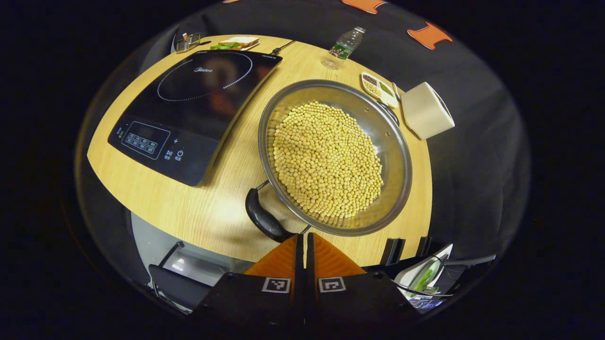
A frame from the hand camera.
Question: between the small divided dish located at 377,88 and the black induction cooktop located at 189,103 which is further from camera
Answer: the small divided dish

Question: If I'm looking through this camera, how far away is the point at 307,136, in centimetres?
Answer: 24.6 cm

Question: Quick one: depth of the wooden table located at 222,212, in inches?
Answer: 7.4 in

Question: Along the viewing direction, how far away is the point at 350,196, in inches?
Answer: 9.6 in

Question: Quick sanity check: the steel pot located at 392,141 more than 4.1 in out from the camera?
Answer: yes

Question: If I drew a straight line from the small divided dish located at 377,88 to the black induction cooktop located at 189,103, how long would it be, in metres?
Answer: 0.565 m

